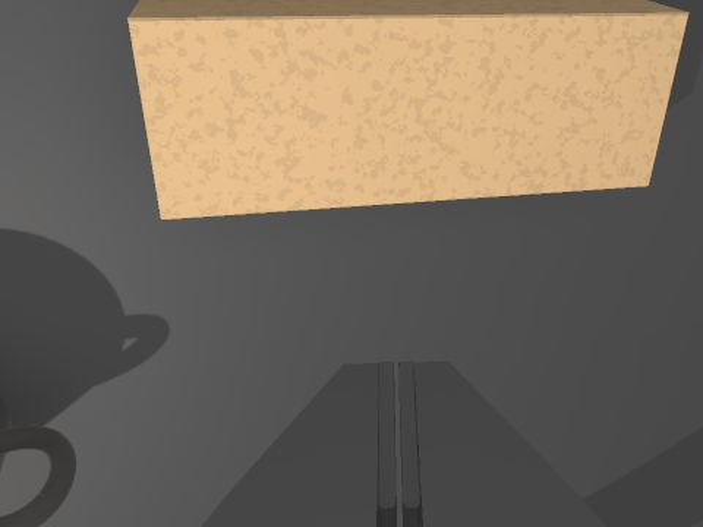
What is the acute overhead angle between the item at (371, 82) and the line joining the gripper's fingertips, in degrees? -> around 3 degrees
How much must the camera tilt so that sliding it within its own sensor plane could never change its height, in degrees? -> around 31 degrees
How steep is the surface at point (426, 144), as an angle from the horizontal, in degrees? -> around 0 degrees
